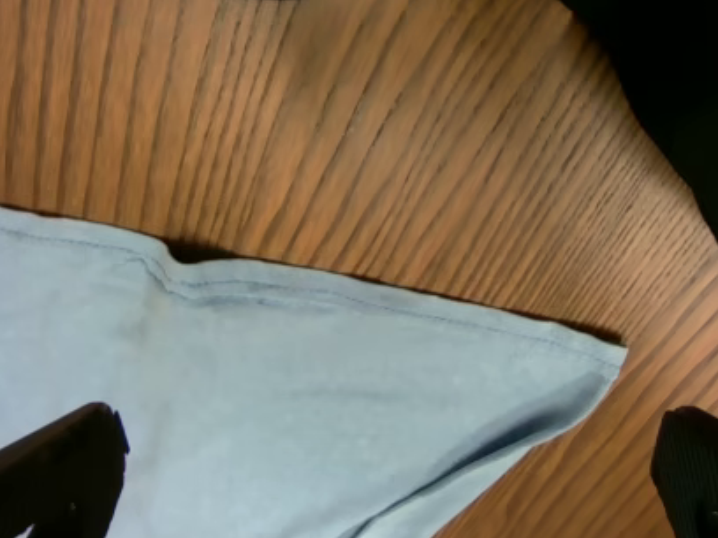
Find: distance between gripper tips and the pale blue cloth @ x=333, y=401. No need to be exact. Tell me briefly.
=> The pale blue cloth @ x=333, y=401 lies roughly 0.16 meters from the fingertips.
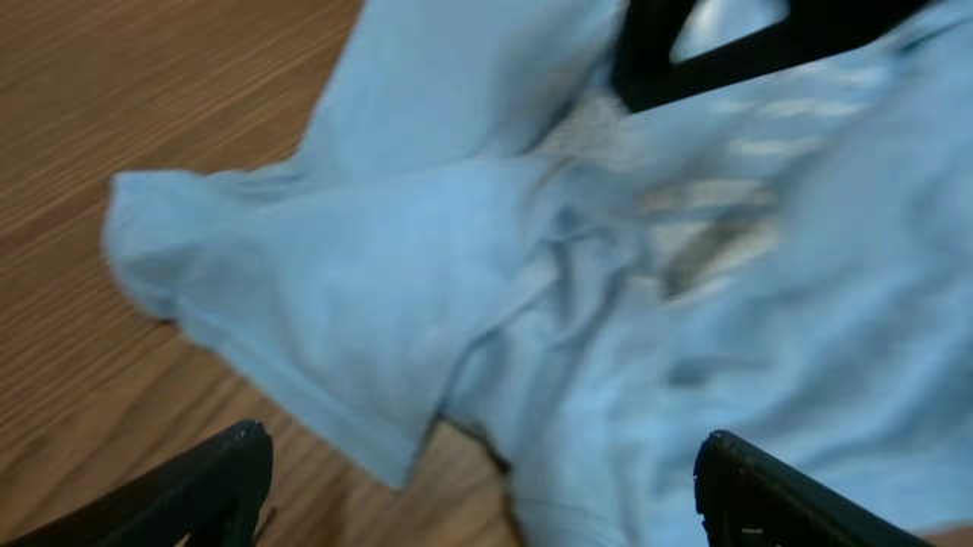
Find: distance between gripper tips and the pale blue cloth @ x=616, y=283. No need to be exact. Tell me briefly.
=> The pale blue cloth @ x=616, y=283 lies roughly 0.13 meters from the fingertips.
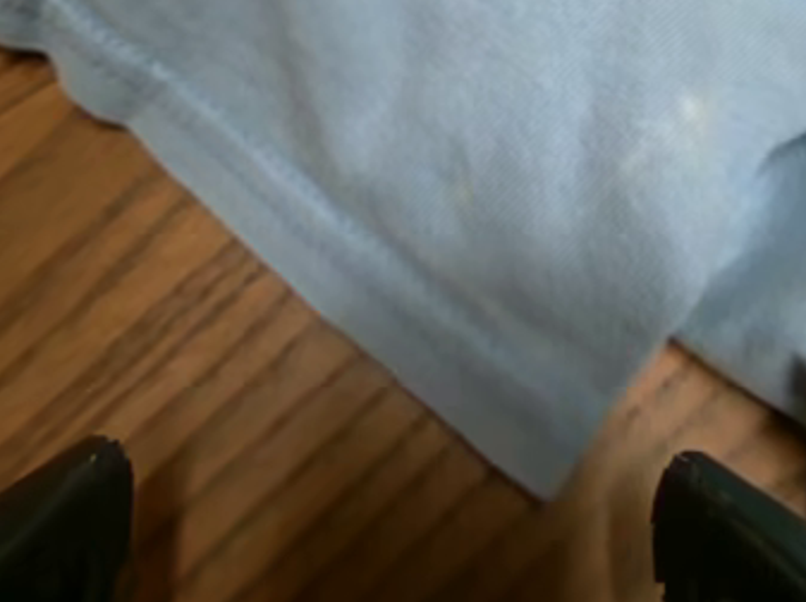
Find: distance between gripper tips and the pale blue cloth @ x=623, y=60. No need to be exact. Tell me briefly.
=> The pale blue cloth @ x=623, y=60 lies roughly 0.06 meters from the fingertips.
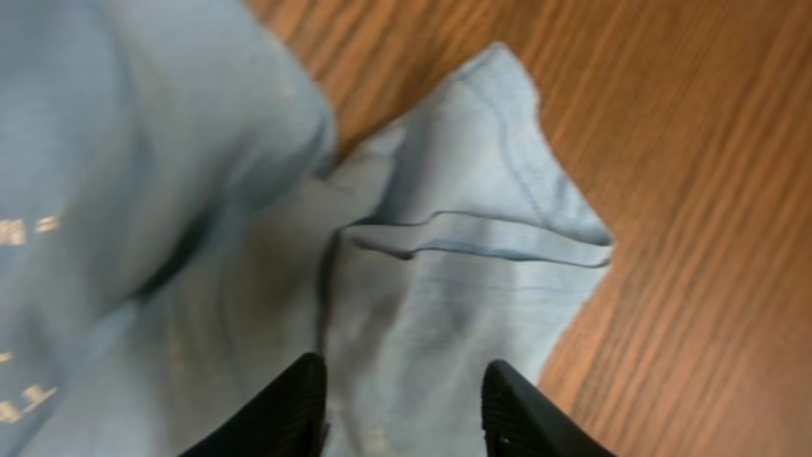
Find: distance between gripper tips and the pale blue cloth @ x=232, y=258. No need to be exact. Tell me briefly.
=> The pale blue cloth @ x=232, y=258 lies roughly 0.06 meters from the fingertips.
